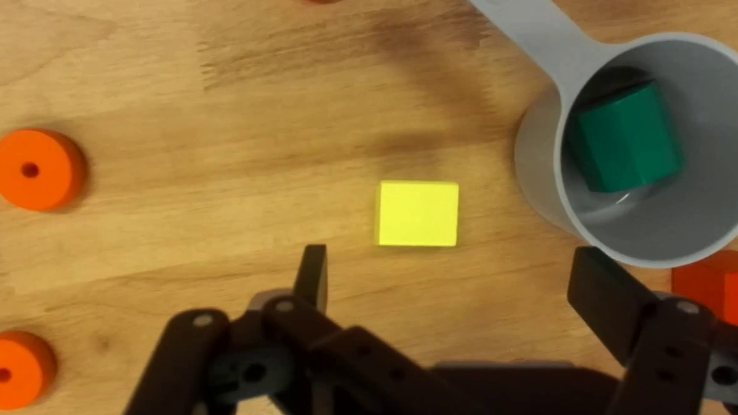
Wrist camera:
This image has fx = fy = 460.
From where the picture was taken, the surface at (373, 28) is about 0.212 metres away.
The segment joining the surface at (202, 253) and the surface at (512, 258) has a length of 0.153 metres.
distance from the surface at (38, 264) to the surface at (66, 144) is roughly 0.060 metres
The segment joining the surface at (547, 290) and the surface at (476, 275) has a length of 0.039 metres.
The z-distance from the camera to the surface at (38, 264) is 0.214 metres.
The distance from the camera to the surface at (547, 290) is 0.235 metres.
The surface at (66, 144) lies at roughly 0.203 metres from the camera.
